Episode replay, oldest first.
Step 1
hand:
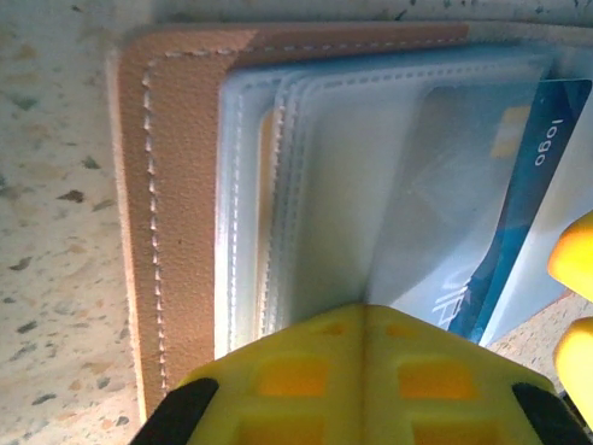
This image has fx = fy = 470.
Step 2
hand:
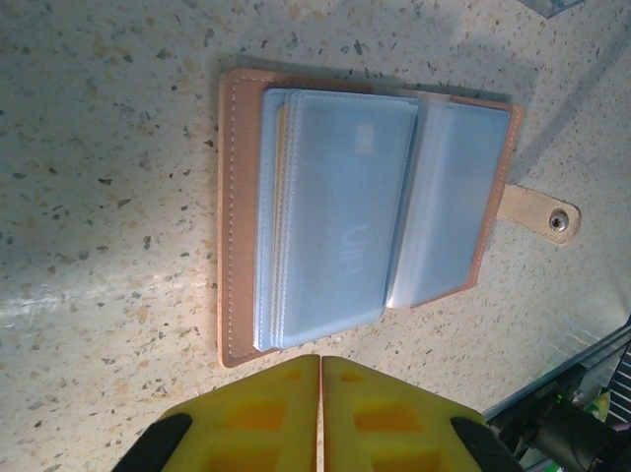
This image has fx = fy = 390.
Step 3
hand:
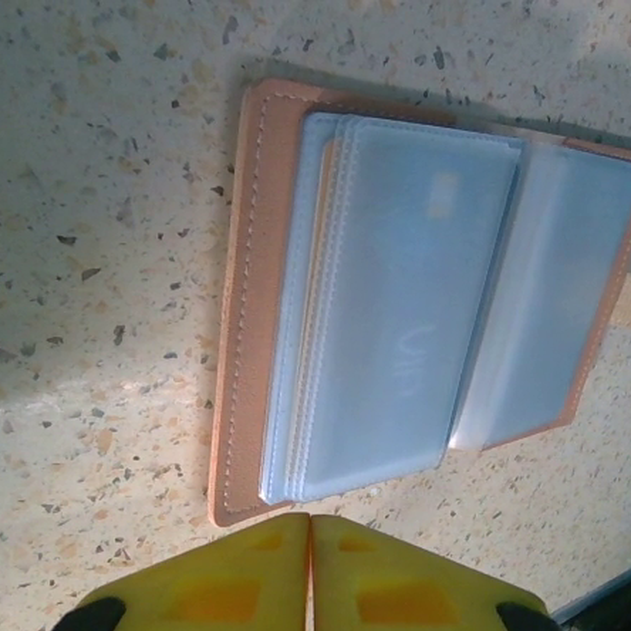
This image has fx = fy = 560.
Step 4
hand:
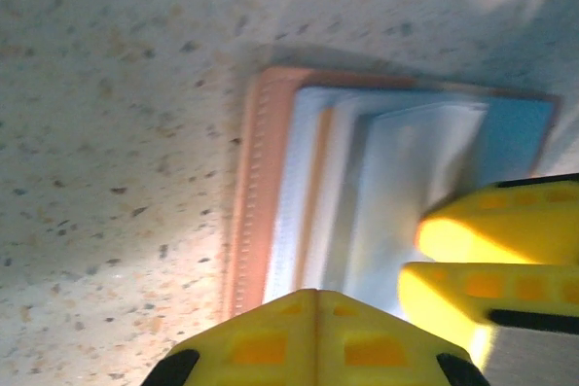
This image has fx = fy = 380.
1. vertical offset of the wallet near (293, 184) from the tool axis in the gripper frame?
Up 0.8 inches
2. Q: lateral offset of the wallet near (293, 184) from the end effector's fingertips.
Left 0.3 inches
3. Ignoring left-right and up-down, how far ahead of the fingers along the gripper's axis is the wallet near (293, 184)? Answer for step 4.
1.2 inches
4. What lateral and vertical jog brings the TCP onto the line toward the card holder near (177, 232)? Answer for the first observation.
Left 1.1 inches and up 1.2 inches
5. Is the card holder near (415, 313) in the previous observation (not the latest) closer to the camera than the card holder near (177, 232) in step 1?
No
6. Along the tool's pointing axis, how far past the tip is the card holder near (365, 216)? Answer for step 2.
2.7 inches
